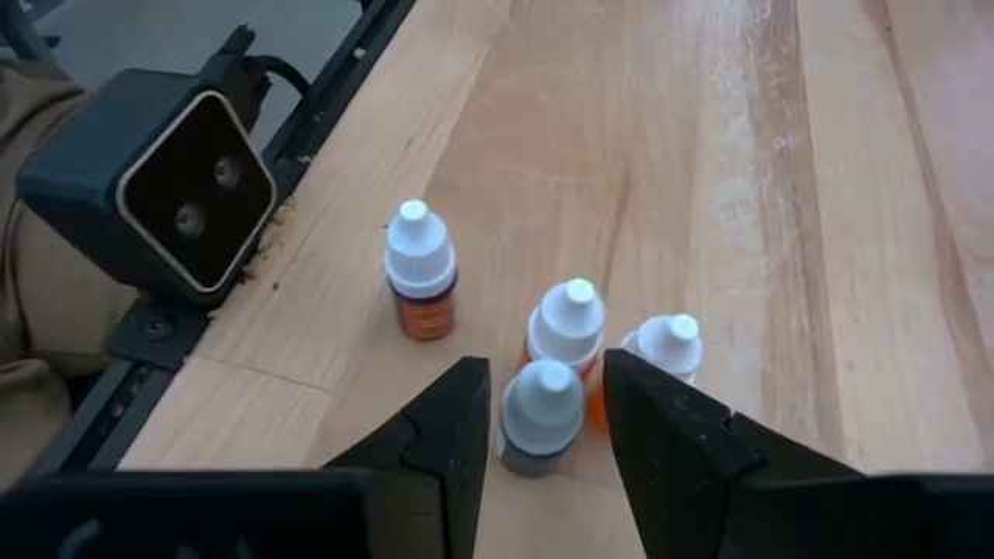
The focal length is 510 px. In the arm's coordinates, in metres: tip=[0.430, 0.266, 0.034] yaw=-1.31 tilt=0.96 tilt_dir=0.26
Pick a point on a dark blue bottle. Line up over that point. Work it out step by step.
Dark blue bottle: at (541, 412)
Where the gripper would land: (547, 368)
Offset right in the picture ≈ -0.002 m
Offset up in the picture ≈ -0.012 m
Picture right, in the arm's axes = (cos(yaw), sin(yaw)) = (cos(-1.31), sin(-1.31)) = (0.258, -0.966)
Picture up, in the arm's axes = (-sin(yaw), cos(yaw)) = (0.966, 0.258)
Move = offset right × picture right + offset up × picture up = -0.002 × (0.258, -0.966) + (-0.012) × (0.966, 0.258) = (-0.012, -0.001) m
New position = tip + move = (0.430, 0.266) + (-0.012, -0.001) = (0.418, 0.265) m
Length of the move = √((-0.012)² + (-0.001)²) = 0.012 m
Lined up before the move (within 0.02 m)? 0.012 < 0.02, so yes
